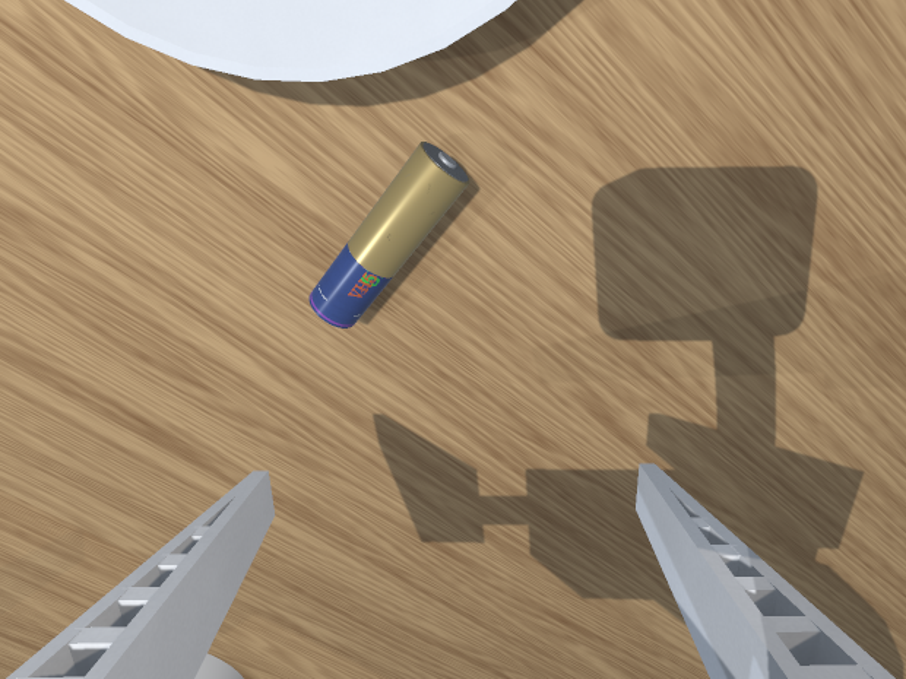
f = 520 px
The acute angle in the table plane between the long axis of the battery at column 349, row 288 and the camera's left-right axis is 52°.
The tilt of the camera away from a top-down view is 32°.
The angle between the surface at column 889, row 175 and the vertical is 90°.
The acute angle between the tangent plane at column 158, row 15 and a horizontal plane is 32°.
